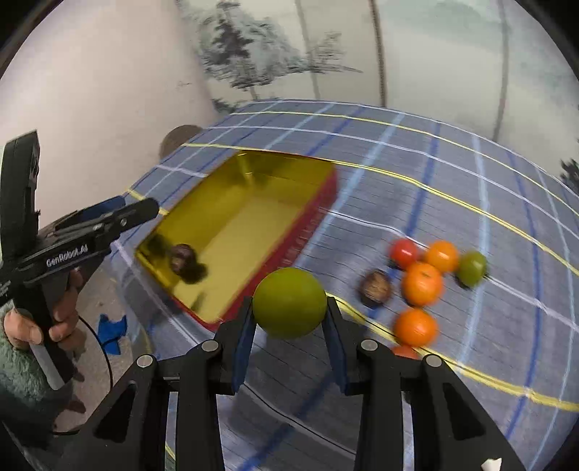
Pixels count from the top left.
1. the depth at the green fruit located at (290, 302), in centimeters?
9.6 centimeters
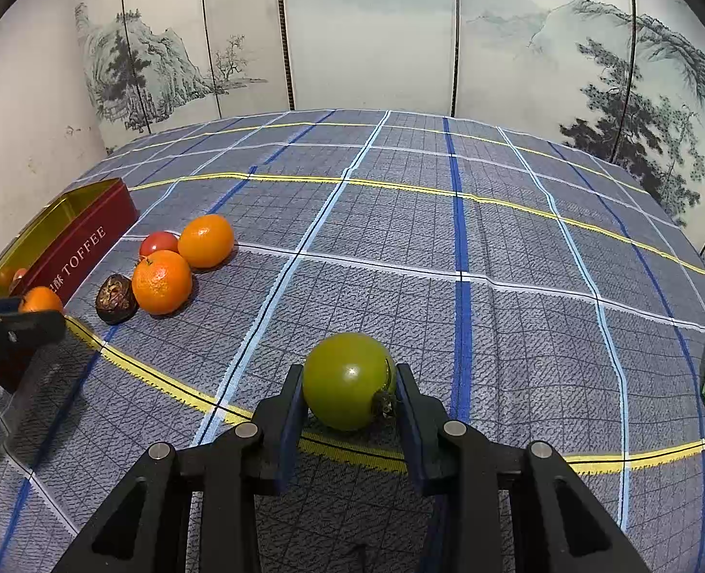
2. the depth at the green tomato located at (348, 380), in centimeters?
9.1 centimeters
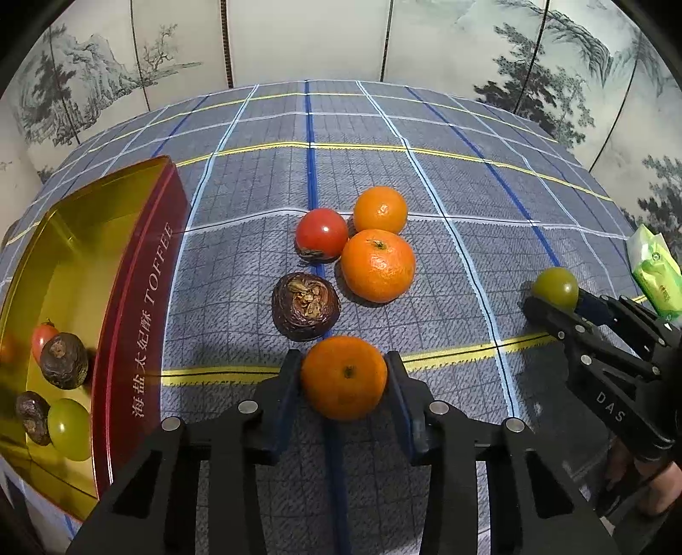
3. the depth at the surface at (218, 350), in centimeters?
12.4 centimeters
